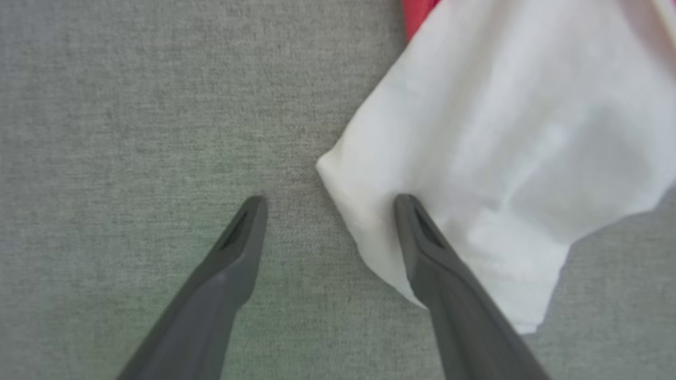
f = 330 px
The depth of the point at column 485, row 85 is 9.8 centimeters.
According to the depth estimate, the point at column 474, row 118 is 9.8 centimeters from the camera.
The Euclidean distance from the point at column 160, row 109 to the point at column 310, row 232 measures 6.3 centimeters.
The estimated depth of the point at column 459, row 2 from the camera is 10.0 centimeters.
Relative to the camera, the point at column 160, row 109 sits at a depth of 10.1 centimeters.
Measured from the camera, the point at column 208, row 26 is 10.0 centimeters away.
